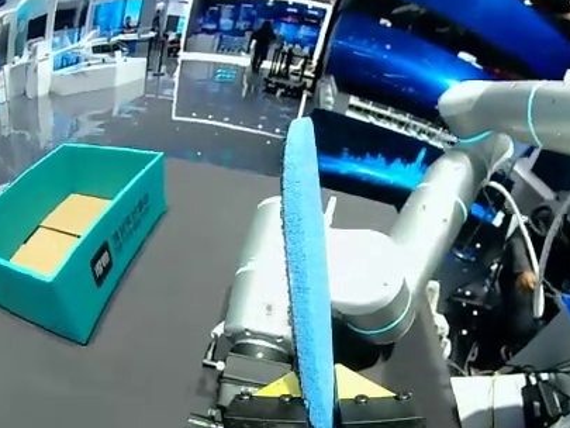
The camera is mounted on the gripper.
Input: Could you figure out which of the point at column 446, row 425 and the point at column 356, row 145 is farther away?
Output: the point at column 356, row 145
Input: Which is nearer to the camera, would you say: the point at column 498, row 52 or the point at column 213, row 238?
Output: the point at column 213, row 238
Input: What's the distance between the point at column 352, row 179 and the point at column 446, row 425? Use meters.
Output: approximately 2.05 meters
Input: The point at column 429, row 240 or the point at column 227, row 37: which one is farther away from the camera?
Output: the point at column 227, row 37
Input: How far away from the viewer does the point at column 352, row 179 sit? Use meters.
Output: approximately 2.27 meters
